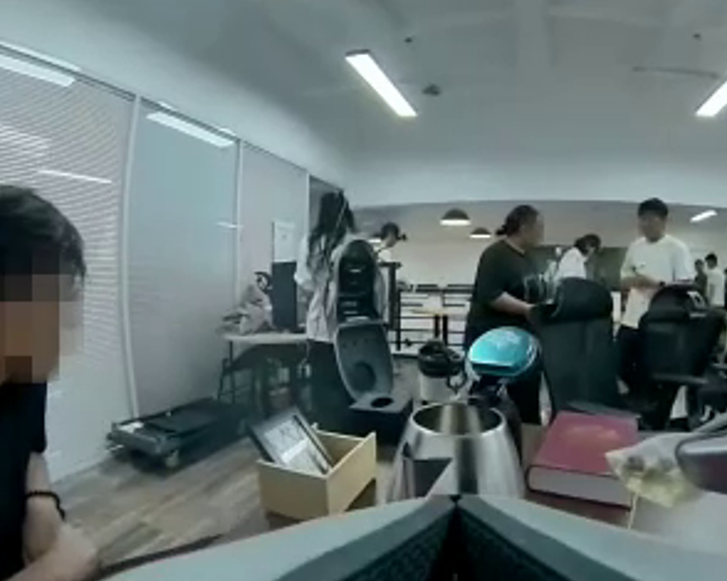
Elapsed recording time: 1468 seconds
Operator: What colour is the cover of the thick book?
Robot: The cover of the book is dark red.
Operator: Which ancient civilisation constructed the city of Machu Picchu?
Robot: The Inca civilisation constructed Machu Picchu.
Operator: What distance separates the surface at (226, 335) from the camera? A rough figure will do. Write numbers in words.
Robot: two hundred fifty-three centimetres
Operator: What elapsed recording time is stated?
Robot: 1468 seconds
Operator: I want to know how far the kettle located at (456, 441) is from the surface at (681, 55). A rough figure will do. Write numbers in words.
Robot: four hundred ninety centimetres
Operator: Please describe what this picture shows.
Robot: The picture shows an indoor workspace with several people standing in the background and various objects, including an open metal vessel and a thick book, in the foreground.
Operator: Distance of the kettle located at (456, 441) from the lens? A rough figure will do. Write numbers in words.
Robot: thirty centimetres
Operator: The surface at (621, 194) and the surface at (236, 441): which one is nearer to the camera?
Robot: the surface at (236, 441)
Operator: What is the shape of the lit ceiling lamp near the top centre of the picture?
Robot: A long, narrow rectangle
